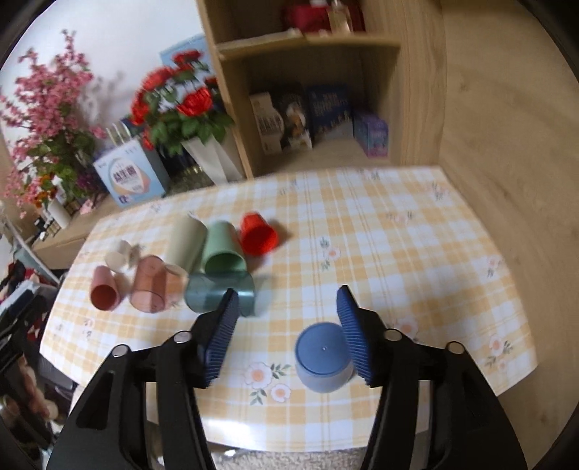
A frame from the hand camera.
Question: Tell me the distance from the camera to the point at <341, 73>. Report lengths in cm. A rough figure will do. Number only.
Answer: 64

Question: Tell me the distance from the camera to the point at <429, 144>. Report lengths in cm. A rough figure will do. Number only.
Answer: 49

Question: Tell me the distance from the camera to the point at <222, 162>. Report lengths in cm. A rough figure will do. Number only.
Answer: 58

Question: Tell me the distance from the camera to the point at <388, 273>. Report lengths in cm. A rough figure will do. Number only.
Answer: 34

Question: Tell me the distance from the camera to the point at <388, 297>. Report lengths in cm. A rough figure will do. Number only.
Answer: 31

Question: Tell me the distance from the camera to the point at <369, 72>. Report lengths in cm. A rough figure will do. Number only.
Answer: 56

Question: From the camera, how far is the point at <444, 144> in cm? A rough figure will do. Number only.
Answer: 46

